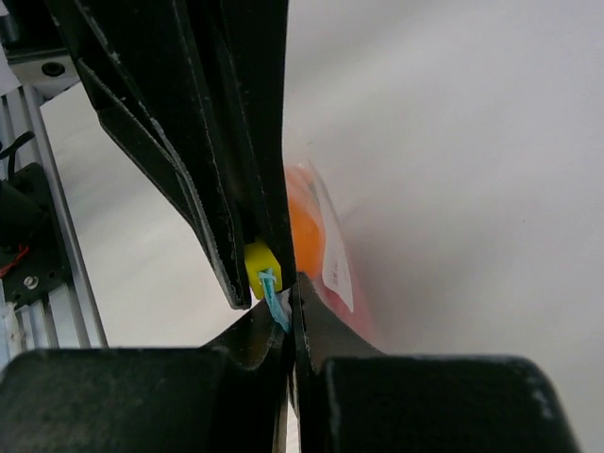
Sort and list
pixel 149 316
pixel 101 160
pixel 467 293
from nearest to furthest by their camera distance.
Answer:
1. pixel 467 293
2. pixel 149 316
3. pixel 101 160

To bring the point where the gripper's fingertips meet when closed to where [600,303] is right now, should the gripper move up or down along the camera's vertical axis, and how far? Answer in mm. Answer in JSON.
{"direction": "down", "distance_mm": 33}

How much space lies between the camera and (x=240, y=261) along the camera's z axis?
0.310 ft

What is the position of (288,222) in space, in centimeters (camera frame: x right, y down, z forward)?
(-0.4, -0.2, 9.8)

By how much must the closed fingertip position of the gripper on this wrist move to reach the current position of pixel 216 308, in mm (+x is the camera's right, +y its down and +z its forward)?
(-74, 51, 187)

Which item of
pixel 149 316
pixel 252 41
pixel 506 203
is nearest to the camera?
pixel 252 41

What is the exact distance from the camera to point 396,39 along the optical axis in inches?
17.40

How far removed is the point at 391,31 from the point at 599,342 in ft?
1.28

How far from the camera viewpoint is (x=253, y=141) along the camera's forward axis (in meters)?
0.09

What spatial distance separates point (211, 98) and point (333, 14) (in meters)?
0.49

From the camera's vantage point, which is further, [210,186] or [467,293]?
[467,293]

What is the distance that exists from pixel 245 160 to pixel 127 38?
33 millimetres

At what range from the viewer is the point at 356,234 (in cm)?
33.6

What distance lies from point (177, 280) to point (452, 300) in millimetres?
249

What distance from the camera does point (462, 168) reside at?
1.119ft

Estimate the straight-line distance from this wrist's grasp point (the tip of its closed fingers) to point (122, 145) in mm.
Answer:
78

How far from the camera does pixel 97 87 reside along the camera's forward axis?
0.11 meters

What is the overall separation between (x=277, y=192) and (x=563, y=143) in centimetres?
34.4

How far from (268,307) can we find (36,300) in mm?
396

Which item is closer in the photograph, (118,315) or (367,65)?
(118,315)

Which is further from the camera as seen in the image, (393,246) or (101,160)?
(101,160)

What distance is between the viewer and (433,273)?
30.3cm

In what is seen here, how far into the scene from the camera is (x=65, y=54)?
0.11 meters

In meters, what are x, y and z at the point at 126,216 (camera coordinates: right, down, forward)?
(-0.197, -0.015, 0.414)

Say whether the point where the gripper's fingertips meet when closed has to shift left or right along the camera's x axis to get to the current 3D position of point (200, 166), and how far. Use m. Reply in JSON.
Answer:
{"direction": "left", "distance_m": 0.019}

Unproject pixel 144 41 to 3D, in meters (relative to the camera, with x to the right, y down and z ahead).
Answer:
(-0.030, -0.035, 0.069)

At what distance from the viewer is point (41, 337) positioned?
0.36 meters
